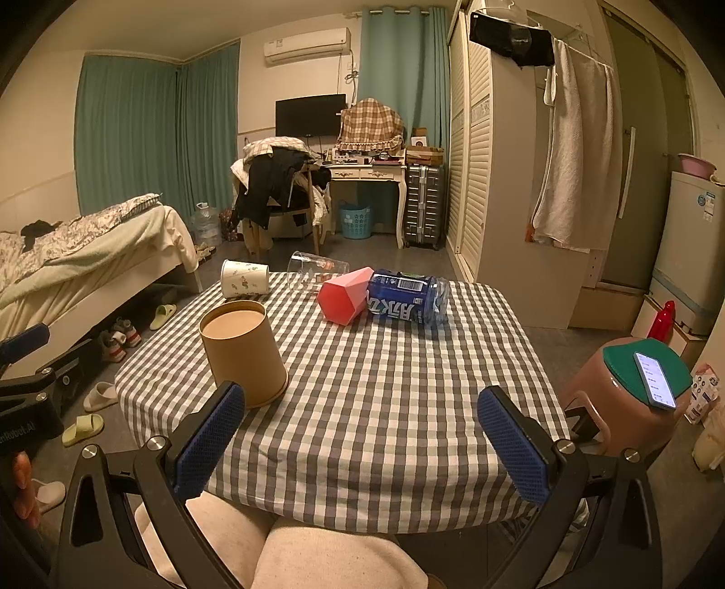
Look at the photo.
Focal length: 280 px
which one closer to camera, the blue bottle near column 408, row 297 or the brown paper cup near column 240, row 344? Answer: The blue bottle near column 408, row 297 and the brown paper cup near column 240, row 344 differ in depth, and the closer of them is the brown paper cup.
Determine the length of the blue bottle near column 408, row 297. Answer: The length of the blue bottle near column 408, row 297 is about 0.114 meters.
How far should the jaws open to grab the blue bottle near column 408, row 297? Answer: Side to side, the width of the blue bottle near column 408, row 297 is about 0.065 meters.
